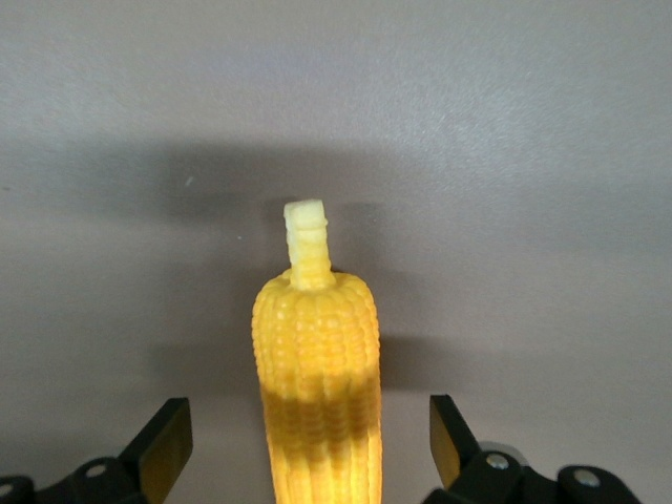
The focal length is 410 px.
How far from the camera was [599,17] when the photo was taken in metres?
0.147

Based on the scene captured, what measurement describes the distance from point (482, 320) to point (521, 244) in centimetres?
3.7

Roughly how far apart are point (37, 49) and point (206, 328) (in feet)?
0.424

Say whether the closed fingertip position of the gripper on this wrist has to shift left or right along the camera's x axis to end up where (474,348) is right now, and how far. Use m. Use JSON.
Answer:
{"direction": "right", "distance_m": 0.071}

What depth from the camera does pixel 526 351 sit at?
0.585 feet

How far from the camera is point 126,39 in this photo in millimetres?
155

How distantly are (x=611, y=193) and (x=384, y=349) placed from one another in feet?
0.370

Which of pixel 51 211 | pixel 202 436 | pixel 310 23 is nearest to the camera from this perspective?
pixel 310 23

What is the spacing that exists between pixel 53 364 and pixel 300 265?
13.5 centimetres

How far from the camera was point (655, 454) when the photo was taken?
187mm

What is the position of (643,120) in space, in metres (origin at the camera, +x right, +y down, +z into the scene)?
(0.117, -0.051, 0.154)

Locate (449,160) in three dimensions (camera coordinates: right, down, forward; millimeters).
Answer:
(44, -37, 161)

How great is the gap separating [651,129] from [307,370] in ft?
0.521

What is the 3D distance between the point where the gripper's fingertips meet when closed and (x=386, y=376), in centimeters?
3.9

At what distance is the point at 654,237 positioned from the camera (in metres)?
0.164

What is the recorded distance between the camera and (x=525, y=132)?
0.157 meters

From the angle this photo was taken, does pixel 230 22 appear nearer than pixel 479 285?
Yes

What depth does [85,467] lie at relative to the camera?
0.102 m

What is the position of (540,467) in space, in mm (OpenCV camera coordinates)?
(96, 102, 192)

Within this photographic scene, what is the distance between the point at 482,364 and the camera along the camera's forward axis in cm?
18.0

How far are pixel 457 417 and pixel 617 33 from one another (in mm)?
149

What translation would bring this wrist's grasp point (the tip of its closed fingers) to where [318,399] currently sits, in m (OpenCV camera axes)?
(0.004, -0.008, -0.019)

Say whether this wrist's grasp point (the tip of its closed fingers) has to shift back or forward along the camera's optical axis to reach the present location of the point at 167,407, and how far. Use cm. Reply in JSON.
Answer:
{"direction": "back", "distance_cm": 2.6}

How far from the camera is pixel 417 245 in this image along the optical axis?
0.556ft

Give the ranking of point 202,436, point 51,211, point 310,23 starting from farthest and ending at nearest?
point 202,436 → point 51,211 → point 310,23

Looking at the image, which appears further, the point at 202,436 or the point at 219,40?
the point at 202,436

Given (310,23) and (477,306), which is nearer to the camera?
(310,23)
